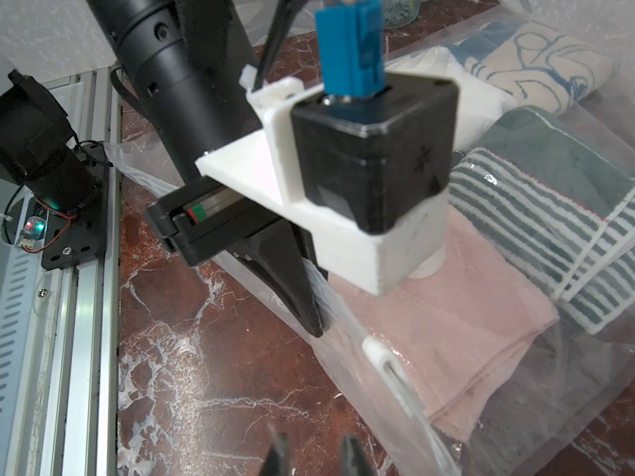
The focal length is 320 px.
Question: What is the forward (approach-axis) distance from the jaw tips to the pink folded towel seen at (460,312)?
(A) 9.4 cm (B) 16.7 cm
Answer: (B)

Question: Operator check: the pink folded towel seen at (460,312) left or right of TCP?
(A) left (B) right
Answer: (B)

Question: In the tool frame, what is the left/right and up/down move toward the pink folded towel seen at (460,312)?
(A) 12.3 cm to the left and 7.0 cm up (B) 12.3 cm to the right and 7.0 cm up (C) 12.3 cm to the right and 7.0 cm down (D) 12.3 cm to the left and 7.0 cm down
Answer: (C)

